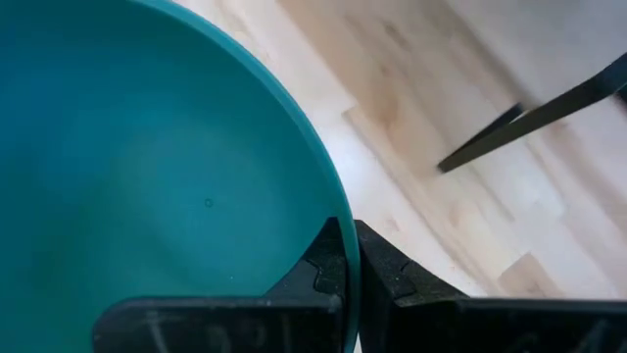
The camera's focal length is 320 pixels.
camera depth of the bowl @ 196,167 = 13 centimeters
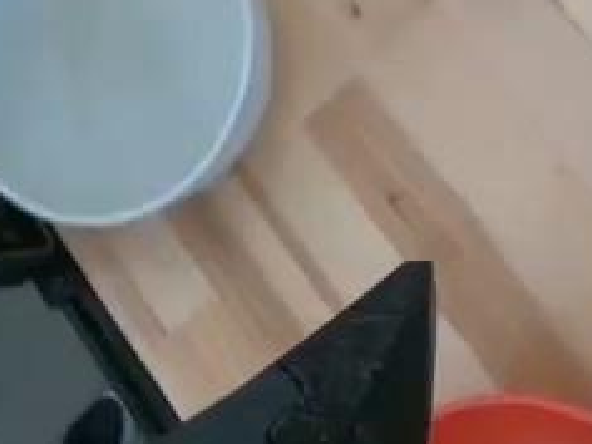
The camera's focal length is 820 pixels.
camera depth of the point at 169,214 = 43 centimeters
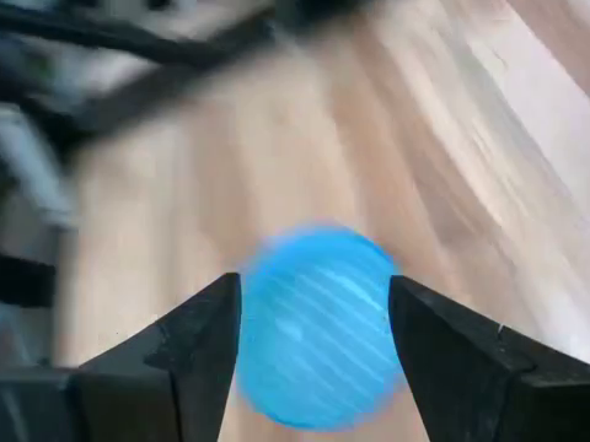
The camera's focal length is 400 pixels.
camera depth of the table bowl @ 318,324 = 29 centimeters
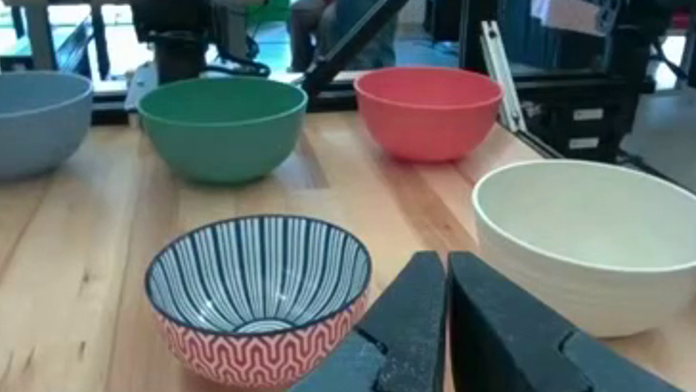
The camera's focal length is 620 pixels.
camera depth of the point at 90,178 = 58 centimeters
